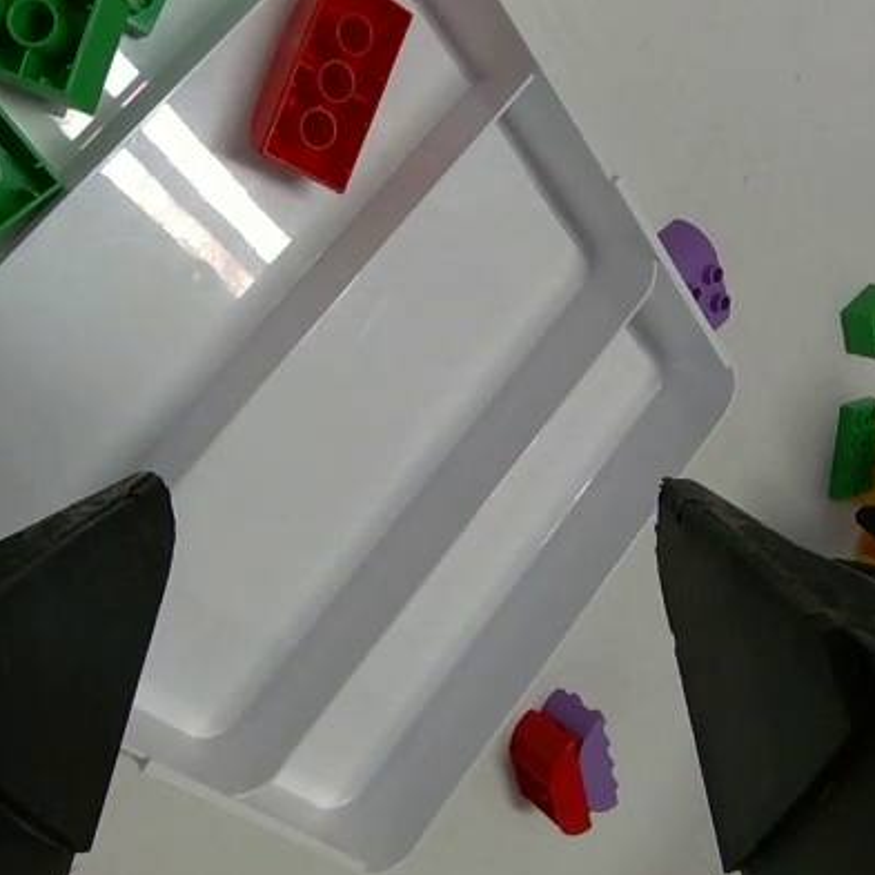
**Question:** For someone standing opposite the camera and facing it, is the purple lego at pixel (689,246) to their right or left of the red lego at pixel (337,54)?
**Answer:** left

**Question:** Suppose a leash fixed at the camera lets a toy go as far as the red lego at pixel (337,54) at most. Could the toy get to the purple lego at pixel (689,246)?
**Answer:** no

**Question:** Would a person facing the camera need to reach to their left to get the purple lego at pixel (689,246)?
**Answer:** yes

